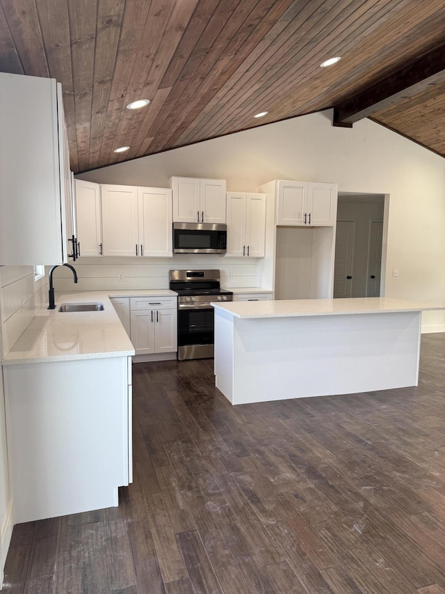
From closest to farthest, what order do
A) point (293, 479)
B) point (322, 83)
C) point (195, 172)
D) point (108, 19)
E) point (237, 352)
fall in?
point (108, 19)
point (293, 479)
point (237, 352)
point (322, 83)
point (195, 172)

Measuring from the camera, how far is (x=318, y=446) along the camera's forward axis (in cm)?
287

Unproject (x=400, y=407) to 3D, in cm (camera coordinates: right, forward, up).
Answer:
(161, 363, -100)

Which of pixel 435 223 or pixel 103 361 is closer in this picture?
pixel 103 361

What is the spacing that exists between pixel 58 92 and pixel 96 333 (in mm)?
1368

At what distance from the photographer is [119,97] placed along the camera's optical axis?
252 cm

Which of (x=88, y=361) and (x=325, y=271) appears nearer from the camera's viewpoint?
(x=88, y=361)

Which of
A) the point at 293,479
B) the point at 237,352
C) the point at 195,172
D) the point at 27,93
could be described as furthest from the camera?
the point at 195,172

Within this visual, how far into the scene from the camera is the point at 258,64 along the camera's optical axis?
2.94 meters

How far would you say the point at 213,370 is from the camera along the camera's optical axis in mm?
4691

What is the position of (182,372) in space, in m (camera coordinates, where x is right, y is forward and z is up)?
(-0.46, 4.61, -0.87)

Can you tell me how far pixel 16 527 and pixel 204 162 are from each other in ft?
15.4

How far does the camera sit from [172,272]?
5.39 metres

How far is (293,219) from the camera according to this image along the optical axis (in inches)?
215

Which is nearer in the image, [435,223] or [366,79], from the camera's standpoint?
[366,79]

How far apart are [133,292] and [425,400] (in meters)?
3.40

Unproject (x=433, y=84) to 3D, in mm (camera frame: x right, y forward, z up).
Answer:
(2256, 4281, 2267)

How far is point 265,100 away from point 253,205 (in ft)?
5.16

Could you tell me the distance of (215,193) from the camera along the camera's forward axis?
17.1ft

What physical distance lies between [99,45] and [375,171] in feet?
18.2

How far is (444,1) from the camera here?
304 centimetres

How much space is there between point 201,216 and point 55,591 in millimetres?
4228

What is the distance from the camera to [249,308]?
3596 millimetres
